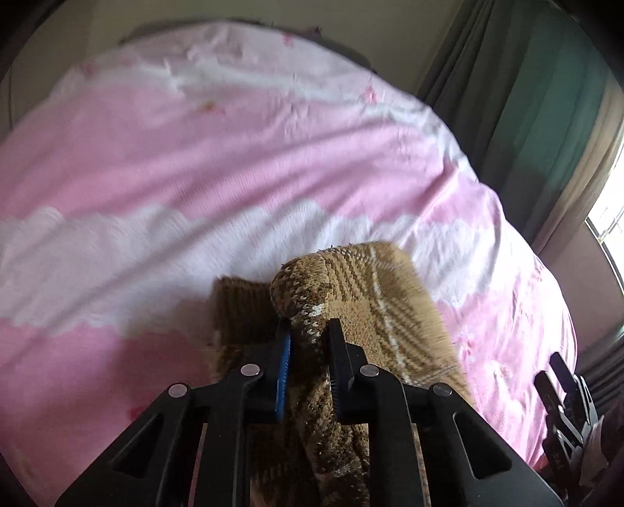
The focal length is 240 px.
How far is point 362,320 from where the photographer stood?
0.13 meters

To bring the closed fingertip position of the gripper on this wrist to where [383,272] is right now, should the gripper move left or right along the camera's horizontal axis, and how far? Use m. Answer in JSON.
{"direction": "right", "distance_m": 0.053}

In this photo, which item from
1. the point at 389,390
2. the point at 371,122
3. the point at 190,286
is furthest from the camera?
the point at 371,122

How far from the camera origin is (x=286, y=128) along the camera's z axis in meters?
0.31

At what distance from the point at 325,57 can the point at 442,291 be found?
584 mm

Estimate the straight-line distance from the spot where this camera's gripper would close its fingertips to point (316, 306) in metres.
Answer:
0.02

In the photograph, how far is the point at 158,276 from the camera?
0.522 ft

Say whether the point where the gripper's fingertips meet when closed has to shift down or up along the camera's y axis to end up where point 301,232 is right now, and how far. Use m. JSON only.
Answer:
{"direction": "up", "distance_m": 0.065}

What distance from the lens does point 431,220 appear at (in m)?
0.32

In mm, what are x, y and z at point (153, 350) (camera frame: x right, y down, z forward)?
(-112, 62, 141)

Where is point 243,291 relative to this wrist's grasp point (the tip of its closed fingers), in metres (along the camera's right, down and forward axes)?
(-0.044, -0.016, 0.032)

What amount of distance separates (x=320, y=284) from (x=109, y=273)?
17.0cm

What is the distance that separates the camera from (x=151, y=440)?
0.04m

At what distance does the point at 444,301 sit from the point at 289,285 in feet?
0.80

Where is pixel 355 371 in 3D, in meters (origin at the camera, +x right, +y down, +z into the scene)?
(0.017, 0.038, 0.078)

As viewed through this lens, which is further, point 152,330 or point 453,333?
point 453,333

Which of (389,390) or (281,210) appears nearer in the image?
(389,390)

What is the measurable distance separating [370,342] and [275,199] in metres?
0.16

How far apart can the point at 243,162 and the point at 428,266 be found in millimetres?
265

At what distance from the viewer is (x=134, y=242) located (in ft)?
0.55

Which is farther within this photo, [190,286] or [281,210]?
[281,210]

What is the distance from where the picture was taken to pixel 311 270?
0.13m

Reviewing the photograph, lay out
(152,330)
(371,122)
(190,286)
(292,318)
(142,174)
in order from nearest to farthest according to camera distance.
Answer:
(292,318) < (152,330) < (190,286) < (142,174) < (371,122)

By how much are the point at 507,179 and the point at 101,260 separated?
190.7cm

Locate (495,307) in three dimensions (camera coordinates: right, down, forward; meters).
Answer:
(0.311, 0.072, 0.306)

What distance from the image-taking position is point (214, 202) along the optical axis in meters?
0.21

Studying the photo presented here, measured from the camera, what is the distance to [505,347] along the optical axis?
0.933 feet
